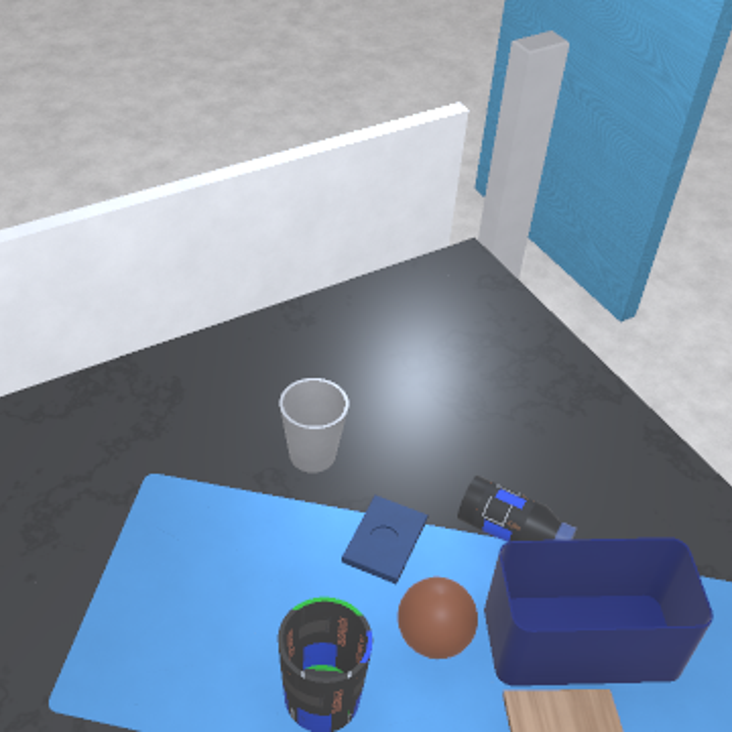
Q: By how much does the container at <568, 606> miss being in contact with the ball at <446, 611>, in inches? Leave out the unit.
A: 0.6
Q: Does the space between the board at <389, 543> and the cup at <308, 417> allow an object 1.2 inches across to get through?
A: yes
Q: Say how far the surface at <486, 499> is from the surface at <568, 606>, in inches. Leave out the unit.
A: 4.6
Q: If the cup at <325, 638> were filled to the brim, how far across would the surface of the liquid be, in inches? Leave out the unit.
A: 2.5
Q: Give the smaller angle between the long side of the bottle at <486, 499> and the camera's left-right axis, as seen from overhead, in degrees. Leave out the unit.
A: 28
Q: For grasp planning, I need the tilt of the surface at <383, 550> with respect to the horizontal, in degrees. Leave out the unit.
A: 8
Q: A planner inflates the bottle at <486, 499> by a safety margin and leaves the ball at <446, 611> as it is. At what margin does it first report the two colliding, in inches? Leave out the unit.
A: 3.2
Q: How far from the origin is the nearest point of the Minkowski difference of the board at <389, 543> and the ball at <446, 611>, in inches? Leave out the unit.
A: 1.2
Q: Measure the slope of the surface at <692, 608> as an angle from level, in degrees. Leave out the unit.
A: 90
